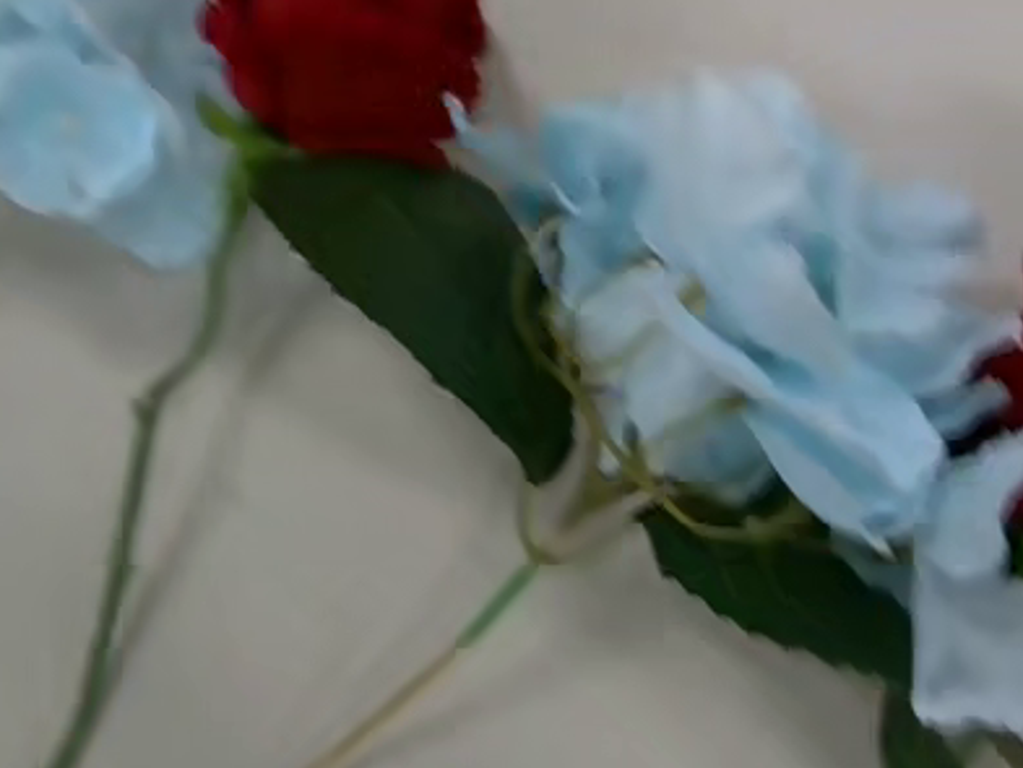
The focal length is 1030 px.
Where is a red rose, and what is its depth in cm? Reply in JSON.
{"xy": [334, 29], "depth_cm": 23.9}
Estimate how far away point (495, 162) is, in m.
0.260
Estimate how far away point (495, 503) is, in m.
0.279
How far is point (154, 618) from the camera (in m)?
0.306
